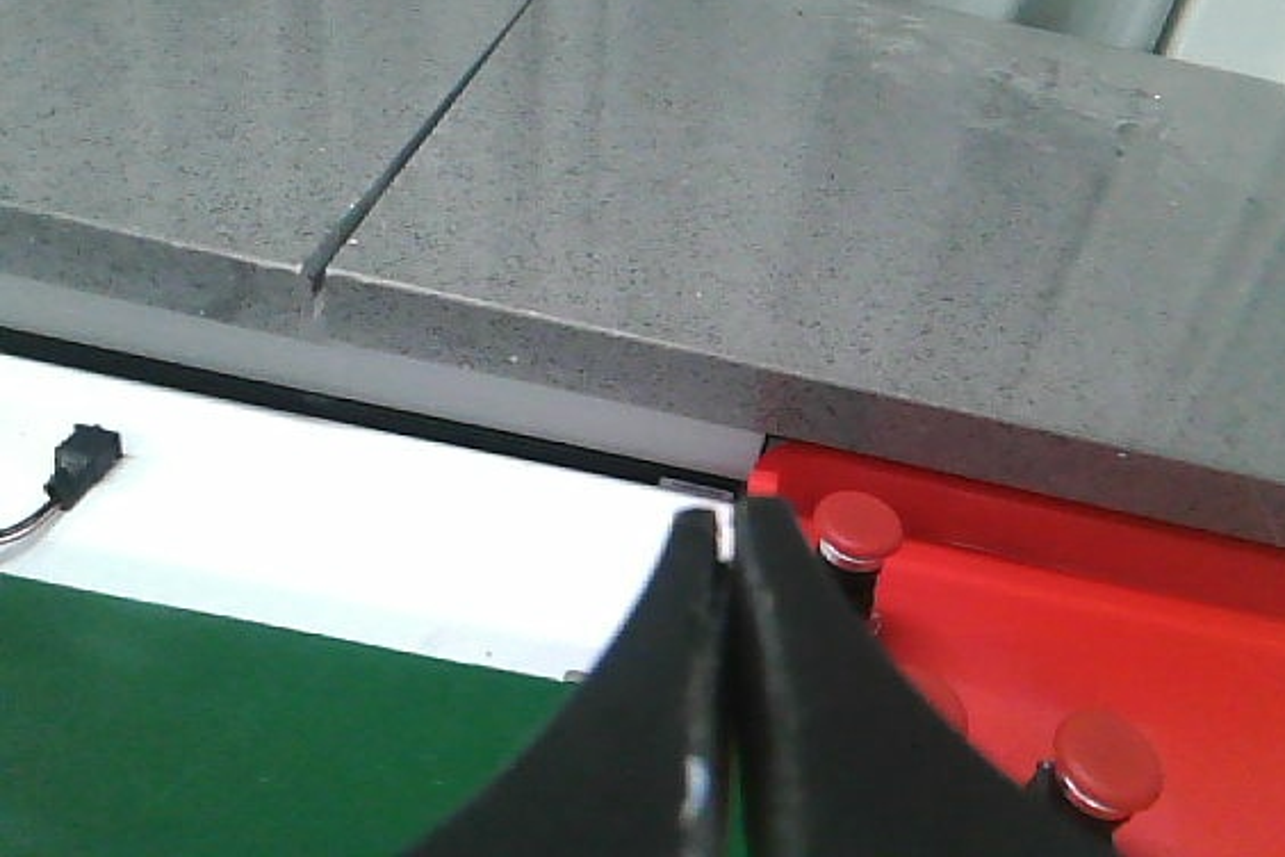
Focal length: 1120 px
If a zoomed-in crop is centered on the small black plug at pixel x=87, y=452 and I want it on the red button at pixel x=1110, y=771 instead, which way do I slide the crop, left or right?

right

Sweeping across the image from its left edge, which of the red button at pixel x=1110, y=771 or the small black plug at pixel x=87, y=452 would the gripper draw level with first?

the small black plug

